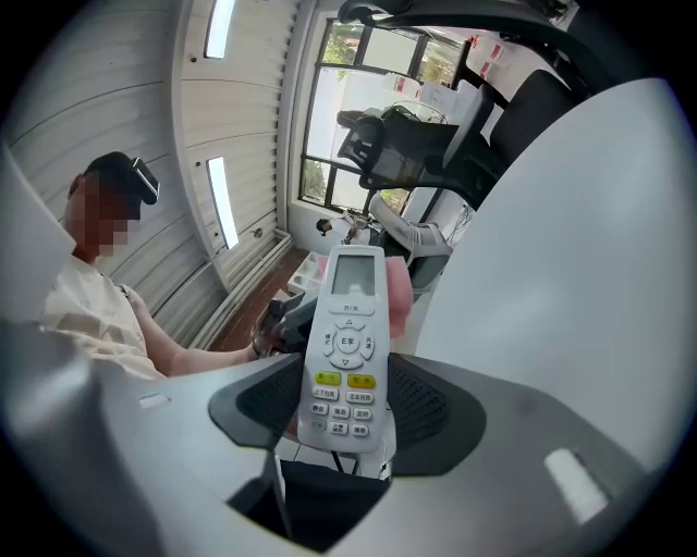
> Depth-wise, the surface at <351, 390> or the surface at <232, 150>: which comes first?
The surface at <351, 390> is the nearer one.
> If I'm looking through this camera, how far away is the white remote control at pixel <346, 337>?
Maybe 9.6 cm.
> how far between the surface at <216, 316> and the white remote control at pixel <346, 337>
I'd say 297.8 cm.
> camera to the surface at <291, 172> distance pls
Its depth is about 273.7 cm.
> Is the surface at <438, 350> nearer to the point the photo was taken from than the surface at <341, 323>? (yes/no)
no
